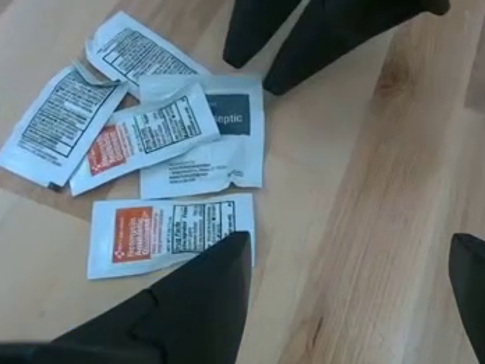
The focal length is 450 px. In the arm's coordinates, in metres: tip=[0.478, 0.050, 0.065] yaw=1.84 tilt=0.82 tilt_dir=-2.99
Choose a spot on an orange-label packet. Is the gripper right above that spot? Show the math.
Orange-label packet: at (151, 131)
Going straight down, the gripper lands at: (313, 302)
Gap right in the image ≈ -0.069 m
Gap up in the image ≈ 0.067 m
Image right, in the arm's axes = (cos(yaw), sin(yaw)) = (cos(1.84), sin(1.84)) = (-0.266, 0.964)
Image up, in the arm's axes = (-sin(yaw), cos(yaw)) = (-0.964, -0.266)
Move = gap right · image right + gap up · image up = -0.069 · (-0.266, 0.964) + 0.067 · (-0.964, -0.266) = (-0.046, -0.084) m
Target = tip + move = (0.478, 0.050) + (-0.046, -0.084) = (0.432, -0.034) m
Distance to move = √((-0.046)² + (-0.084)²) = 0.096 m
Lined up (within 0.02 m)? 0.096 ≥ 0.02, so no
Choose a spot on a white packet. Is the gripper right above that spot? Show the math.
White packet: at (55, 131)
Going straight down, the gripper lands at: (313, 302)
Gap right in the image ≈ -0.108 m
Gap up in the image ≈ 0.065 m
Image right, in the arm's axes = (cos(yaw), sin(yaw)) = (cos(1.84), sin(1.84)) = (-0.266, 0.964)
Image up, in the arm's axes = (-sin(yaw), cos(yaw)) = (-0.964, -0.266)
Move = gap right · image right + gap up · image up = -0.108 · (-0.266, 0.964) + 0.065 · (-0.964, -0.266) = (-0.034, -0.121) m
Target = tip + move = (0.478, 0.050) + (-0.034, -0.121) = (0.444, -0.071) m
Distance to move = √((-0.034)² + (-0.121)²) = 0.126 m
Lined up (within 0.02 m)? 0.126 ≥ 0.02, so no
